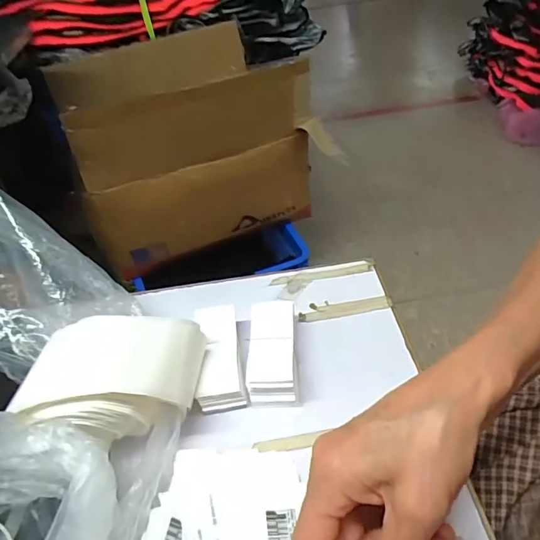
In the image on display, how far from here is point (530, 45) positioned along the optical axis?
80.71 inches

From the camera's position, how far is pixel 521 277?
287mm

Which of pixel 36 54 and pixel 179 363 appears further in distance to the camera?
pixel 36 54

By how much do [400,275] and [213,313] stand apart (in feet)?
4.044

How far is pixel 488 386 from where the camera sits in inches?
9.09

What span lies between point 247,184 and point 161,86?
1.432 ft

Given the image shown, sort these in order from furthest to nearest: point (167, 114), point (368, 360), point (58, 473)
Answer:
1. point (167, 114)
2. point (368, 360)
3. point (58, 473)

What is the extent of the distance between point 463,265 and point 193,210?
94.3 cm

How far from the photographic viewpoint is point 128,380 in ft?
0.902

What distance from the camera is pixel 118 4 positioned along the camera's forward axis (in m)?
1.255

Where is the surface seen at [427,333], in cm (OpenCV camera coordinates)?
(44.6, 18.0, 133.8)

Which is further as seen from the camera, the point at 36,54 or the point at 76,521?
the point at 36,54

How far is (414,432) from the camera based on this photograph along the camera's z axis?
21.9cm

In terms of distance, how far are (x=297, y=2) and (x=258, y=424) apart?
4.239ft

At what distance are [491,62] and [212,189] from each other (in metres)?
1.884

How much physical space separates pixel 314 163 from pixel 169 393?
143.2cm

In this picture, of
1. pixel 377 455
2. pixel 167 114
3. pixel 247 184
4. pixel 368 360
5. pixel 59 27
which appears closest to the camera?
pixel 377 455

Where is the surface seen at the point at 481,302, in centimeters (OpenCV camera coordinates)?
(60.0, 9.4, 134.7)

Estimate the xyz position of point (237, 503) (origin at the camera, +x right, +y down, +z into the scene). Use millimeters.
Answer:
(-19, 134, 273)

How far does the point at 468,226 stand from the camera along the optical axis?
1613 mm

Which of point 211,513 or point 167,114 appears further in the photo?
point 167,114

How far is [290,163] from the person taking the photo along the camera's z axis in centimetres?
108.9

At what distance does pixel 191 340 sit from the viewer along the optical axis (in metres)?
0.311
